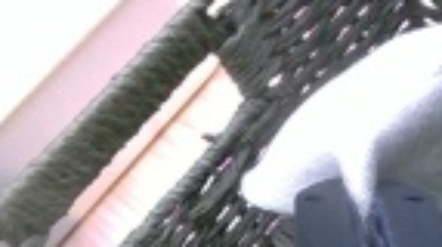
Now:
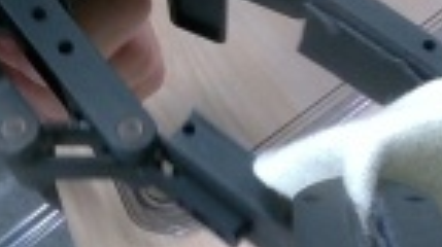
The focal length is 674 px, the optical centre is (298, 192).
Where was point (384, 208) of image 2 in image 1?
moved
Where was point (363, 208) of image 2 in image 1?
moved
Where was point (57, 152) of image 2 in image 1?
out of view
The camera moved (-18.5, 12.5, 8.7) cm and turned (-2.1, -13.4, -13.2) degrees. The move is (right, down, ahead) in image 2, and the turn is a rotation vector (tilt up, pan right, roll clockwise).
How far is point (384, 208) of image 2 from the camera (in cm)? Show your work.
Same point in image 1: it moved, so can't triangulate
Depth by eye ≈ 9.8 cm
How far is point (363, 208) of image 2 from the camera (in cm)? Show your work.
Same point in image 1: it moved, so can't triangulate
Depth by eye ≈ 10.3 cm
